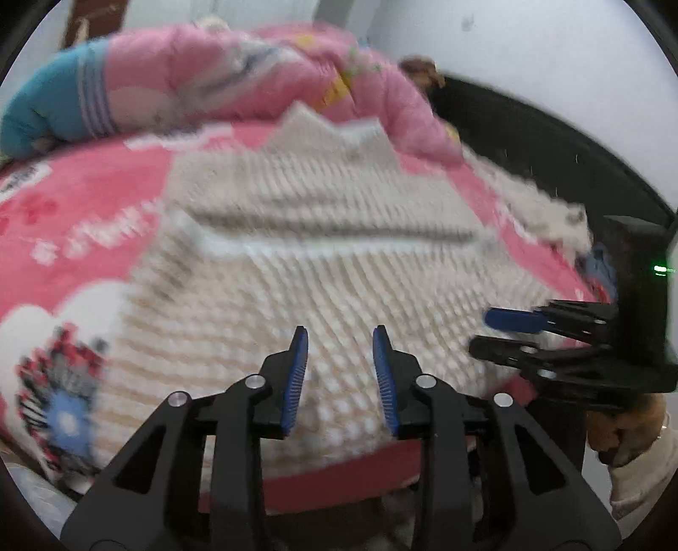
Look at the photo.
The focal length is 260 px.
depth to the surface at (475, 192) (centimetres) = 61
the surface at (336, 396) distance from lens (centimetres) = 13
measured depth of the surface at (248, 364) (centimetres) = 13
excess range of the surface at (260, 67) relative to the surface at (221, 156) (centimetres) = 21
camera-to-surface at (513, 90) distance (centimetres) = 75
